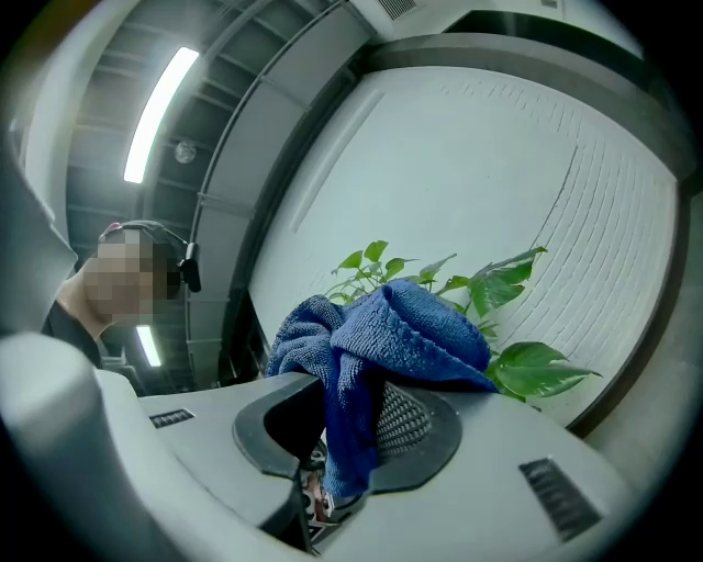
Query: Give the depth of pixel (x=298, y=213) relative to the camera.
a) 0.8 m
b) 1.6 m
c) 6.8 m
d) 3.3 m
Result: b) 1.6 m
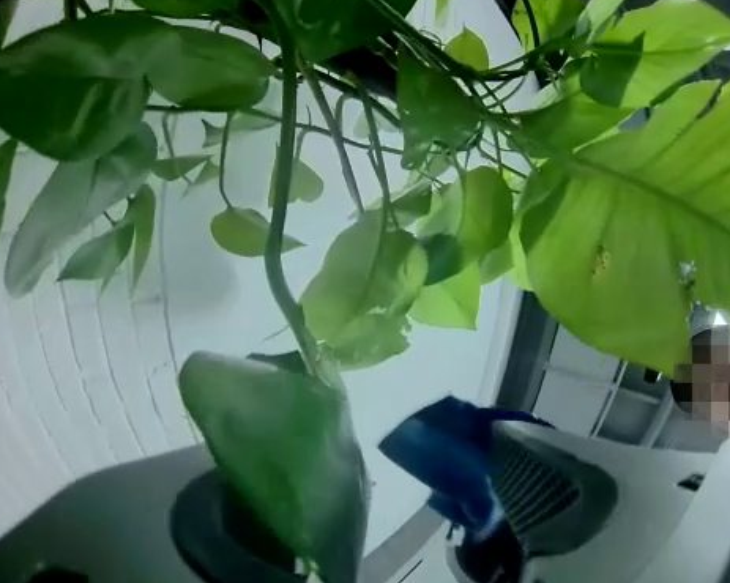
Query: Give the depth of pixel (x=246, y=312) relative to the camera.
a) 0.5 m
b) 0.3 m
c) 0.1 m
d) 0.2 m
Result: a) 0.5 m
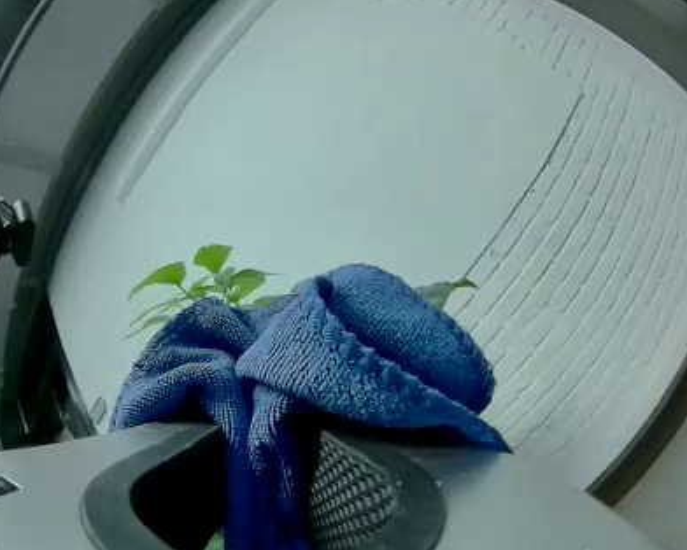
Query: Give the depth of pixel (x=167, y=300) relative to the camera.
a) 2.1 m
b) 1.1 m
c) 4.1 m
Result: b) 1.1 m
